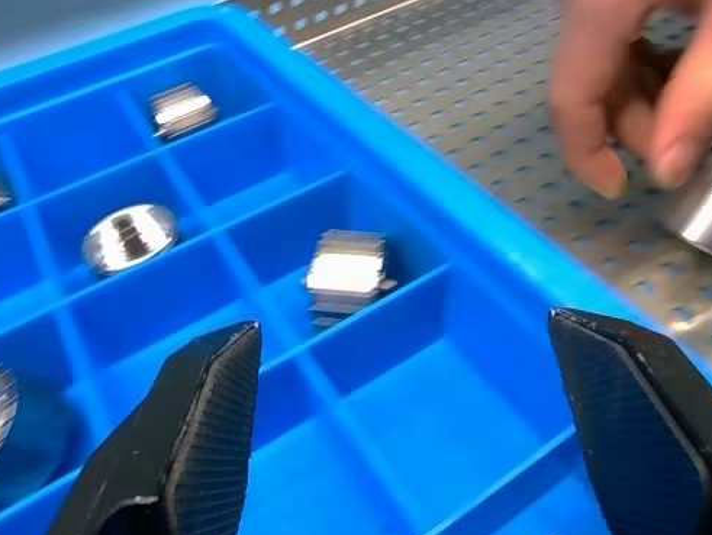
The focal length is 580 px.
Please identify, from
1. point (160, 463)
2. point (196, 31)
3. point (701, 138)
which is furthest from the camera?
point (196, 31)

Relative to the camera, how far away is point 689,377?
74mm

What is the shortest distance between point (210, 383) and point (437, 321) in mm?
126

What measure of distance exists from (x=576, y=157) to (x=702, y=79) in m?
0.055

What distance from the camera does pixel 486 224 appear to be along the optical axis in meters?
0.162

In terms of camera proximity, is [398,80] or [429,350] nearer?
[429,350]

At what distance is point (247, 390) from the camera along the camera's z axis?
0.095 m

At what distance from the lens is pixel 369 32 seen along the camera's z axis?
0.389m

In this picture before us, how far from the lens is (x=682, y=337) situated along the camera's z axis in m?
0.213

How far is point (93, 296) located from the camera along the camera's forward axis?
0.182 meters

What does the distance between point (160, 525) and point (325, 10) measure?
39.6 cm

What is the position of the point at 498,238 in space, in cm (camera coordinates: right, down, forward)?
(3.9, -0.8, 15.8)

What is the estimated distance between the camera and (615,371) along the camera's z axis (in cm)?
8.0

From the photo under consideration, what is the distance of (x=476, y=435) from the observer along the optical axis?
0.181 meters

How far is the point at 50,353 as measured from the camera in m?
0.182

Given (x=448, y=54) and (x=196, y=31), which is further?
(x=448, y=54)

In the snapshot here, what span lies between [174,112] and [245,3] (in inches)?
5.98

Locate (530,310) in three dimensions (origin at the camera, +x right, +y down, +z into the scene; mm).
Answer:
(47, 12, 154)

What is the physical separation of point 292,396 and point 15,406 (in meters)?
0.079

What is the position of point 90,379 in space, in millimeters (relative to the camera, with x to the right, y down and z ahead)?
(-79, 33, 170)

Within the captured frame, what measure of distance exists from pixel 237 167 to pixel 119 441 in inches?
7.60

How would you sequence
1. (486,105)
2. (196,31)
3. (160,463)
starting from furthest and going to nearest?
(486,105), (196,31), (160,463)
